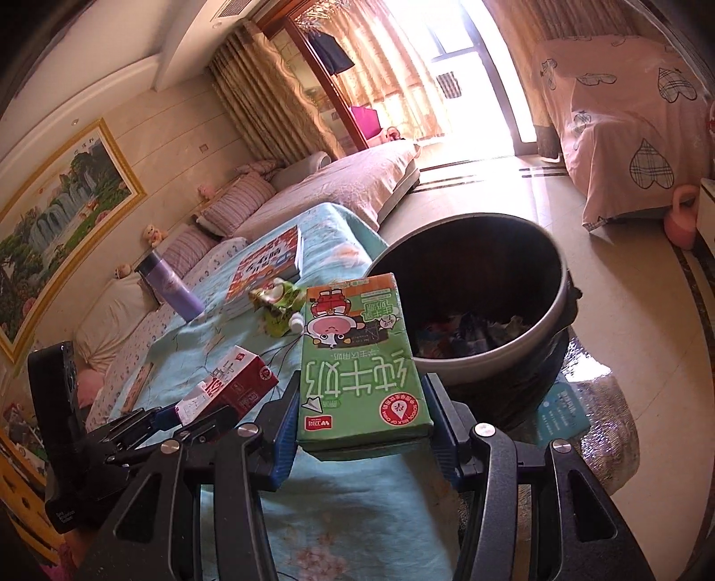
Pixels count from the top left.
The distance between the camera and the spot at pixel (x=202, y=214) comes out to 1.952 m.
The distance between the camera and the spot at pixel (x=214, y=283) comes out to 0.685 m.
The distance between the camera and the spot at pixel (x=563, y=302) comes out to 0.162 m.
